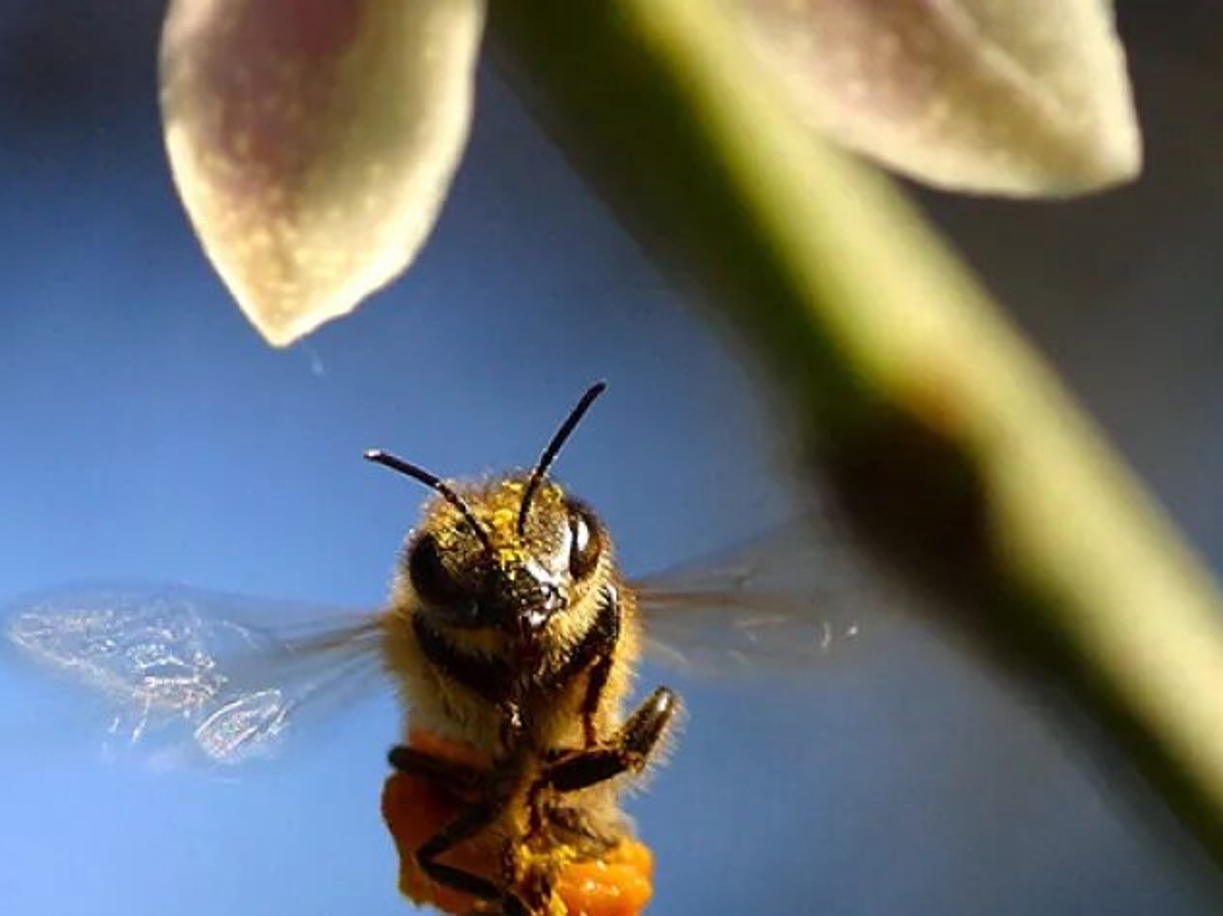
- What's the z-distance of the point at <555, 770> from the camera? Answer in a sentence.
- The camera is 0.064 meters from the point at <555, 770>.
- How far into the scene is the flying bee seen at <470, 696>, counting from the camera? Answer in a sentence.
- It's about 0.064 meters away.
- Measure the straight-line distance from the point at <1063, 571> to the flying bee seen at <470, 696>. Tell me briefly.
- 0.022 meters
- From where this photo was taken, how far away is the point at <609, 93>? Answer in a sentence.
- The camera is 0.043 meters from the point at <609, 93>.
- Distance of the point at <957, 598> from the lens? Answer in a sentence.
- It's about 0.044 meters away.
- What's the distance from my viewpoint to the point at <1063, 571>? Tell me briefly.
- Looks like 0.044 meters.
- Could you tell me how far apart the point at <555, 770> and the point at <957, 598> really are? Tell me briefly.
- Roughly 0.021 meters.
